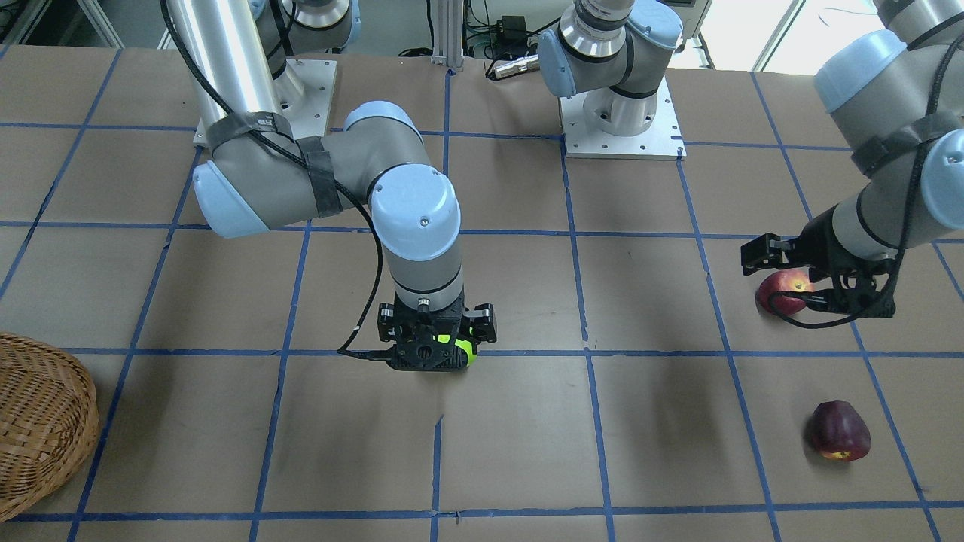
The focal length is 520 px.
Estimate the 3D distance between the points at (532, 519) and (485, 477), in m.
0.085
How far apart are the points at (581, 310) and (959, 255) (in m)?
0.742
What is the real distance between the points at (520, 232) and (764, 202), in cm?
49.7
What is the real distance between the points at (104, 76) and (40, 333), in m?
0.613
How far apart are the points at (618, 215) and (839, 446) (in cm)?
50.8
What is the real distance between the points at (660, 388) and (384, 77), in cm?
86.5
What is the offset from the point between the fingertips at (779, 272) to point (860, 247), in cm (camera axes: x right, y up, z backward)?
-2.3, 2.5, 19.1
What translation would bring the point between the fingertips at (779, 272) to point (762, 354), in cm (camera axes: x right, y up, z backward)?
5.3, -13.6, -14.3
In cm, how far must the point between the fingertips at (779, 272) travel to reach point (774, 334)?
21.5
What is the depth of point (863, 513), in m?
0.762
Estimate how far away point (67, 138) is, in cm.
104.1
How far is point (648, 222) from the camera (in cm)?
100.5
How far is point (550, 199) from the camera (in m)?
1.025
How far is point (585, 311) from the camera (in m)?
0.905
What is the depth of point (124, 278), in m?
0.895
